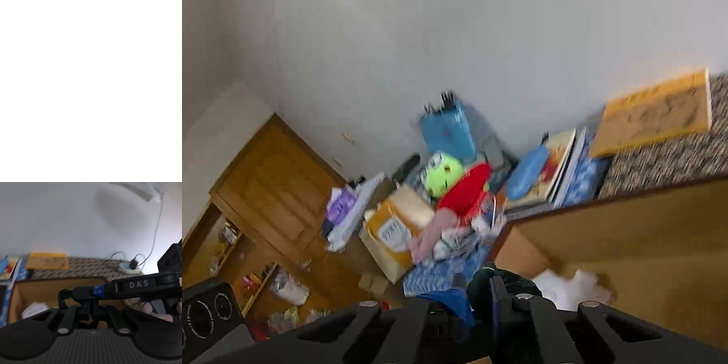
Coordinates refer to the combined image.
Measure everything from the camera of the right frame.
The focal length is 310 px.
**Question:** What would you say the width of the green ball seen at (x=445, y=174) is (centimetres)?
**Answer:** roughly 13.6 cm

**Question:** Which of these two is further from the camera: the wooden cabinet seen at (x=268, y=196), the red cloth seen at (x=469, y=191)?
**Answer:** the wooden cabinet

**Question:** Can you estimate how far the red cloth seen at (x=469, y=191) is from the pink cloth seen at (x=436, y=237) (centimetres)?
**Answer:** roughly 15.0 cm

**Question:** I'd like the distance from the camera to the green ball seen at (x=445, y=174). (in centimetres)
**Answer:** roughly 86.2 cm

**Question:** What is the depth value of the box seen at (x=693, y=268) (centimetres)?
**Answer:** roughly 26.7 cm

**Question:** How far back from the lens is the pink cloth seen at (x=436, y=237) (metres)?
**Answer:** roughly 0.772 m

